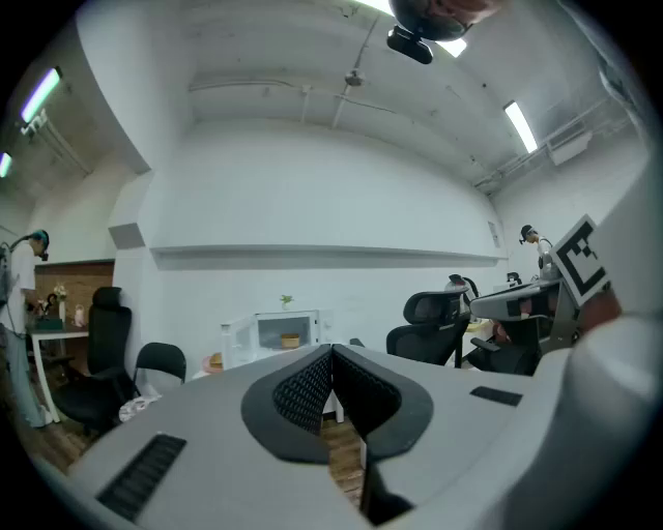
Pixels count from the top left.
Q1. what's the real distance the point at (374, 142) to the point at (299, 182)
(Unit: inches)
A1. 52.6 inches

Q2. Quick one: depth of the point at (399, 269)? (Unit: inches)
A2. 60.9 inches

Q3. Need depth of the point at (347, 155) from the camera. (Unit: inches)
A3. 60.3 inches

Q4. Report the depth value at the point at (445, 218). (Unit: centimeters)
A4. 176.9 centimeters

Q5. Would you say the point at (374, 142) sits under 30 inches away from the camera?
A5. no

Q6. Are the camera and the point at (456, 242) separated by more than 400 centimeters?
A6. no

